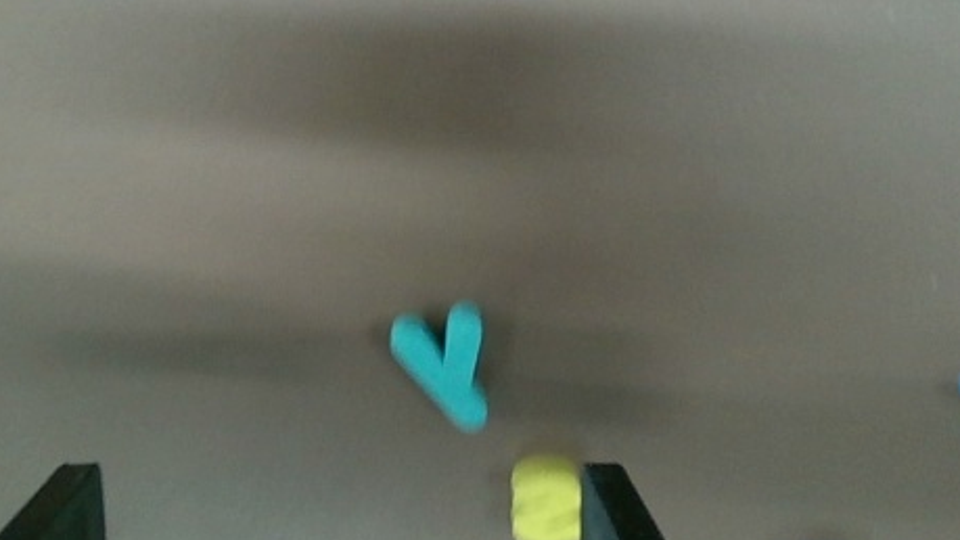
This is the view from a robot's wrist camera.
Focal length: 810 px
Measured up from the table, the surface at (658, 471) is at 0.0 centimeters.
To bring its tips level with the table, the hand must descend 5.2 centimeters.
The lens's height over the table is 18.9 centimeters.
